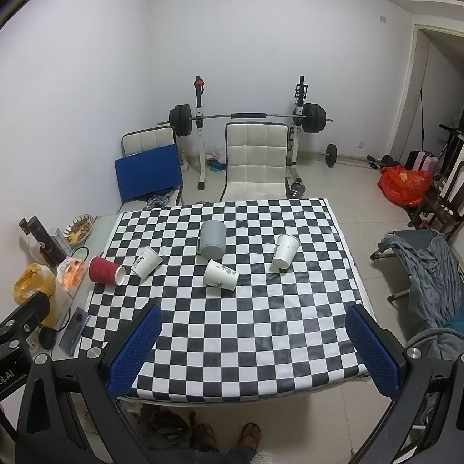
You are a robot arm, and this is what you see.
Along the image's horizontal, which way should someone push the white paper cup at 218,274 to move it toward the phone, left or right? left
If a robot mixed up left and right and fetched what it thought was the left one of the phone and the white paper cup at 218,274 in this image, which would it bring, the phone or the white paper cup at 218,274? the white paper cup
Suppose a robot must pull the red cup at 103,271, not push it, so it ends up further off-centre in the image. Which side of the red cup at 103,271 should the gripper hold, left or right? left
